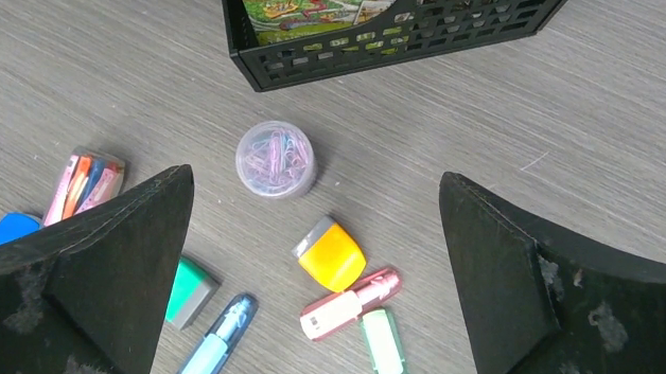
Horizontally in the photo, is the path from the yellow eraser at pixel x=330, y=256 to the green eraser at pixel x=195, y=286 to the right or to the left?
left
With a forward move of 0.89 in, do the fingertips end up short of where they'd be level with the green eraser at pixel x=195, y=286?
Yep.
